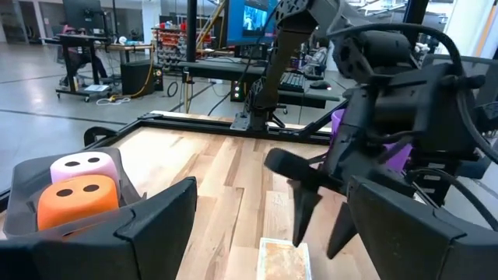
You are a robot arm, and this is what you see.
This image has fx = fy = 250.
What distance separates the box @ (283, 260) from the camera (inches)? About 13.6 in.
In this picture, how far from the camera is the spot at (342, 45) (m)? About 0.302 m.
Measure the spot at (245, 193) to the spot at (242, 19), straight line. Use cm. About 88.1 cm.
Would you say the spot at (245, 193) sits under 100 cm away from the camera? Yes.
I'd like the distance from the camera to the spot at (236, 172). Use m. About 0.562 m.
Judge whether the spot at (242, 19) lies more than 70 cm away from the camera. Yes.
